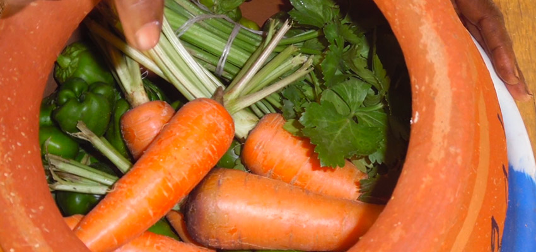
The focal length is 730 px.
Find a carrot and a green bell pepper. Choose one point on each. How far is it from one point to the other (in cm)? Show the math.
Carrot: pixel (296, 161), depth ≈ 53.3 cm
Green bell pepper: pixel (84, 105), depth ≈ 52.3 cm
Gap across the image ≈ 15.8 cm
Depth gap = 53.3 - 52.3 = 1.0 cm
Distance = √(gap across the image² + depth gap²) = √(15.8² + 1.0²) = 15.8 cm
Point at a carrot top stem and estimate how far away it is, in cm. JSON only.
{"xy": [268, 89], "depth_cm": 53.0}
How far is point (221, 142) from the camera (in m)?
0.508
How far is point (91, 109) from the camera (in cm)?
52.8
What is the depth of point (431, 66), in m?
0.403
